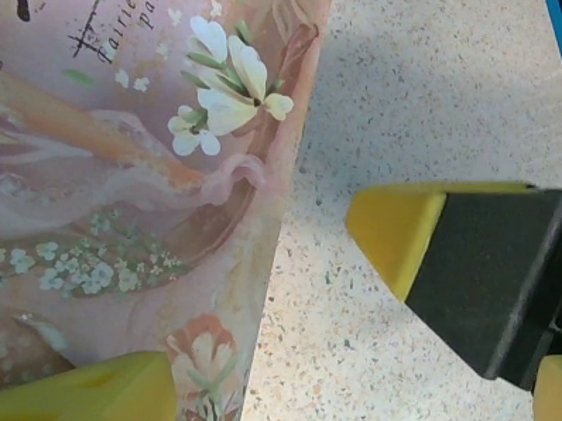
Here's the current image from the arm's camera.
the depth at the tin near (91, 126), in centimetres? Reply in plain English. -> The tin near (91, 126) appears at a camera distance of 11.1 cm.
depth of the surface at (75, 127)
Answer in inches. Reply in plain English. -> From the viewpoint of this photo, the surface at (75, 127) is 4.3 in away.
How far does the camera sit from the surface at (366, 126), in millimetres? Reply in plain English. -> From where the picture was taken, the surface at (366, 126) is about 300 mm away.
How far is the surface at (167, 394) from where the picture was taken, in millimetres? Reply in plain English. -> Seen from the camera, the surface at (167, 394) lies at a depth of 95 mm.
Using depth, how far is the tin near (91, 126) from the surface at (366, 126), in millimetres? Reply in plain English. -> Taking depth into account, the tin near (91, 126) and the surface at (366, 126) are 210 mm apart.
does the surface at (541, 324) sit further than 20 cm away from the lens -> Nope
